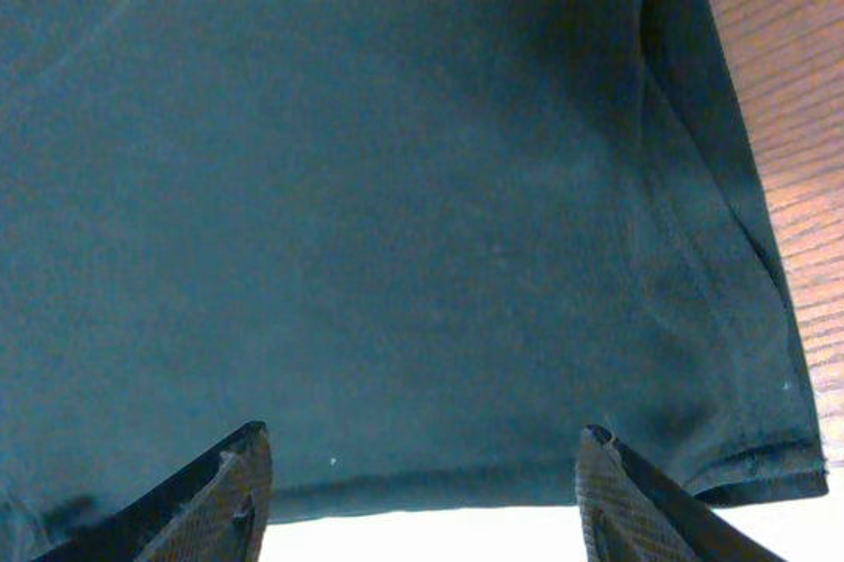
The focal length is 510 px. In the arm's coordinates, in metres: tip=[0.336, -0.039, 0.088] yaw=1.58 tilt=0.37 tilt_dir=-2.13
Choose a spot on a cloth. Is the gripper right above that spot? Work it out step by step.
Cloth: pixel (372, 224)
Spot straight below the gripper: (510, 313)
Gap right in the image: about -0.056 m
Gap up in the image: about 0.031 m
Image right, in the arm's axes = (cos(yaw), sin(yaw)) = (cos(1.58), sin(1.58)) = (-0.009, 1.000)
Image up, in the arm's axes = (-sin(yaw), cos(yaw)) = (-1.000, -0.009)
Move = gap right * image right + gap up * image up = -0.056 * (-0.009, 1.000) + 0.031 * (-1.000, -0.009) = (-0.030, -0.056) m
Goal = tip + move = (0.336, -0.039) + (-0.030, -0.056) = (0.306, -0.095) m
Distance to move = sqrt((-0.030)^2 + (-0.056)^2) = 0.064 m
Lined up (within 0.02 m)? 0.064 >= 0.02, so no
